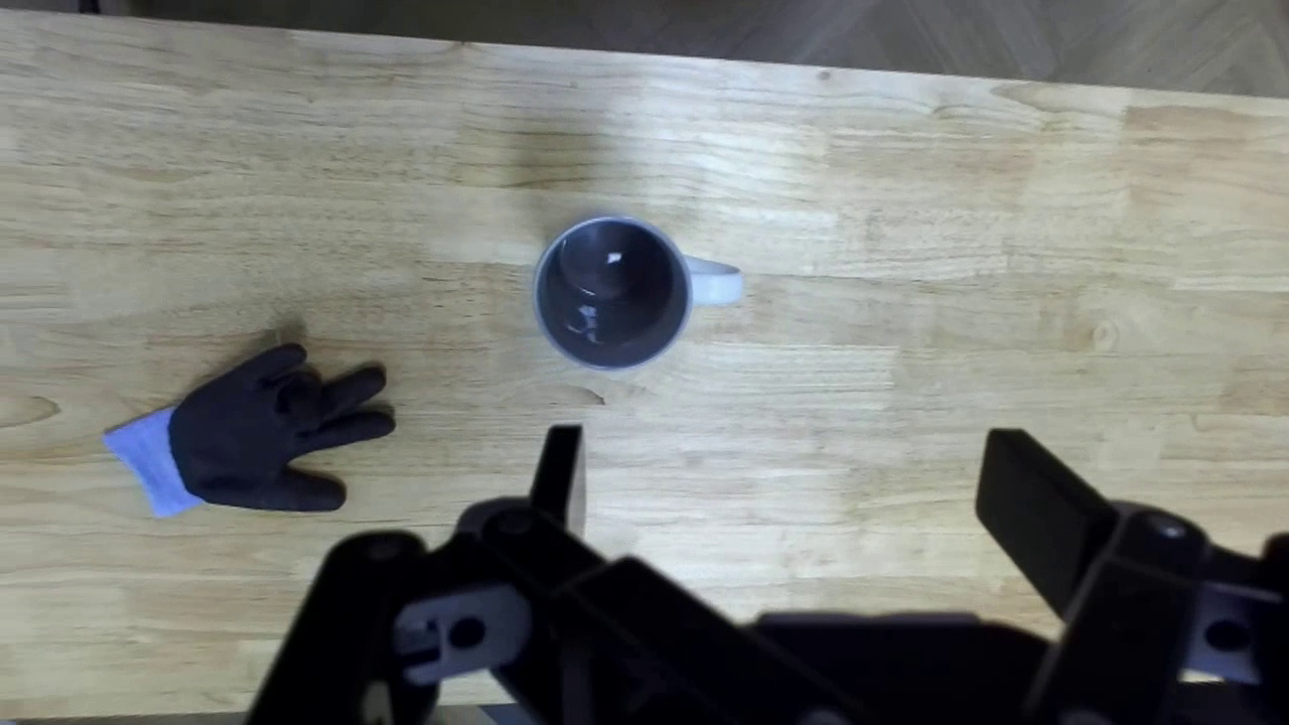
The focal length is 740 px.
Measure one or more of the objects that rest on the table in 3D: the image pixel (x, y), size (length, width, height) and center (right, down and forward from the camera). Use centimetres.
black glove: [234, 439], [13.3, 12.7, 2.3], [-25.2, 4.7, 51.4] cm
gray mug: [610, 292], [10.7, 6.8, 12.7], [-0.9, -5.2, 44.9] cm

